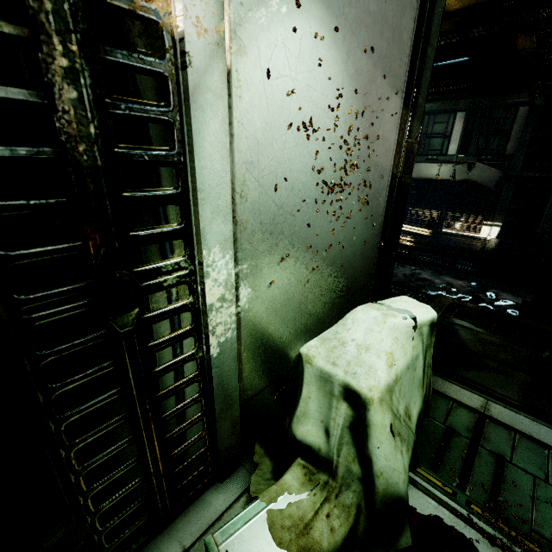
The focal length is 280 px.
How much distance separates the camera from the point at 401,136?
214 centimetres

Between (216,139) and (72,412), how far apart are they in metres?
1.06

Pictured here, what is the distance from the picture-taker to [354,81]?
5.00 feet

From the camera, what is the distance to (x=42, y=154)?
2.28 feet

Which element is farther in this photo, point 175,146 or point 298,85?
point 298,85

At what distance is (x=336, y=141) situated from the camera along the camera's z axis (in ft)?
5.12

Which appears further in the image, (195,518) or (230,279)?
(195,518)

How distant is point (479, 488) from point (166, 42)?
2598 mm

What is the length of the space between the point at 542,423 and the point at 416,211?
11536 mm

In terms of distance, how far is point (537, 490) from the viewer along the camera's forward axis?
1.62 metres

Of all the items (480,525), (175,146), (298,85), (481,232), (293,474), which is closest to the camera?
(175,146)

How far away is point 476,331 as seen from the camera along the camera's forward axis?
4344 mm

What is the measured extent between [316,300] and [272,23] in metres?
1.43

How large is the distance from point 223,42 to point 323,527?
6.16 ft

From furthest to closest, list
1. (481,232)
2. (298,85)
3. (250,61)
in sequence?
(481,232), (298,85), (250,61)

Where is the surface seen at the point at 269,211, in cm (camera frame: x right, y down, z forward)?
(-3, -31, 133)

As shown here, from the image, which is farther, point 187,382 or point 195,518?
point 195,518

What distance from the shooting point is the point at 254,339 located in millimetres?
1508

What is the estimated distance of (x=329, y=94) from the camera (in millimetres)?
1409

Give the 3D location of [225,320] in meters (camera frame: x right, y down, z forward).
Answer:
(-0.23, 0.20, 1.27)

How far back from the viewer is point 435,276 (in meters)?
8.29

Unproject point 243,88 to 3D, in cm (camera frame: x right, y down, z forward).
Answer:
(-12, -71, 105)

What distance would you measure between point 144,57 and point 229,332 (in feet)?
3.44
